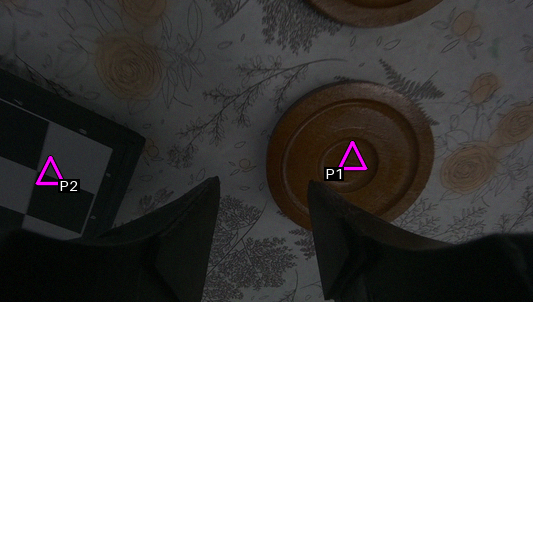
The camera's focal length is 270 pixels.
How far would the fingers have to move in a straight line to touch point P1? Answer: 6.7 cm
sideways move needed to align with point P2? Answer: 13.0 cm to the left
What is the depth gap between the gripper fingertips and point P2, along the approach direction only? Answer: 1.5 cm
